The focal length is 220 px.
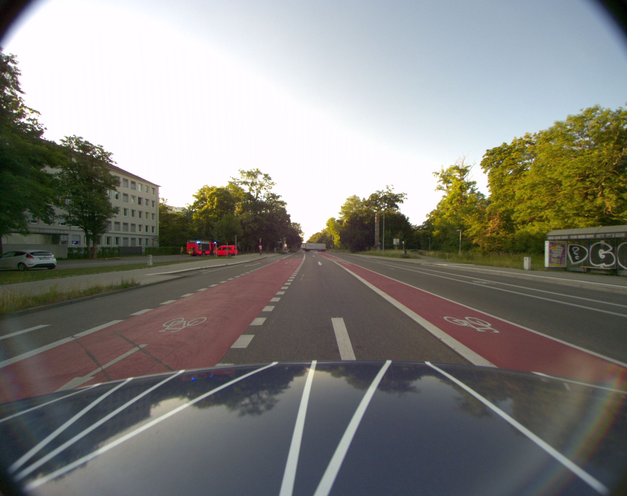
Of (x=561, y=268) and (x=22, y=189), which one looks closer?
(x=22, y=189)

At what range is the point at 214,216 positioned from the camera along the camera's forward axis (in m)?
59.3

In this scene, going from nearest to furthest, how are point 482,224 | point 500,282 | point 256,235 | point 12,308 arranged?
point 12,308 → point 500,282 → point 482,224 → point 256,235

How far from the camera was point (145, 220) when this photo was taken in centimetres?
5305

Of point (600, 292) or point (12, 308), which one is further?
point (600, 292)

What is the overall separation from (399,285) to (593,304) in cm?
584

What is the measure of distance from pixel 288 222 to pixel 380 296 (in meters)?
51.4

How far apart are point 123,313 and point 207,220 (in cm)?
5763

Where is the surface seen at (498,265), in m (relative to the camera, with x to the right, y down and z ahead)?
(16.40, 1.29, 19.64)

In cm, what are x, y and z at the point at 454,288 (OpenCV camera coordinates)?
(599, 163, 941)

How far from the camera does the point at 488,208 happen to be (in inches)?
1343

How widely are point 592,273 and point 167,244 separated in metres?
67.8

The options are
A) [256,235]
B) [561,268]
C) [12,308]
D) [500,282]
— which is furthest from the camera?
[256,235]

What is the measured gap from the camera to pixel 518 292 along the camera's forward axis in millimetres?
8854

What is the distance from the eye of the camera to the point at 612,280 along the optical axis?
12015mm

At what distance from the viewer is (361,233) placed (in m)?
64.2

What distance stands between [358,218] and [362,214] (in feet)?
7.38

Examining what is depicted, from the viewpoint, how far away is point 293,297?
7.57m

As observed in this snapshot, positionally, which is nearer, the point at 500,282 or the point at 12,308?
the point at 12,308

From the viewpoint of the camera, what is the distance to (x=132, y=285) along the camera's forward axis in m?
9.29

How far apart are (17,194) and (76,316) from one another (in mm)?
14063

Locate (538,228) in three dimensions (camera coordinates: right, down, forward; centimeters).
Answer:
(2470, -244, 2433)

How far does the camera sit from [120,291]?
8748 mm
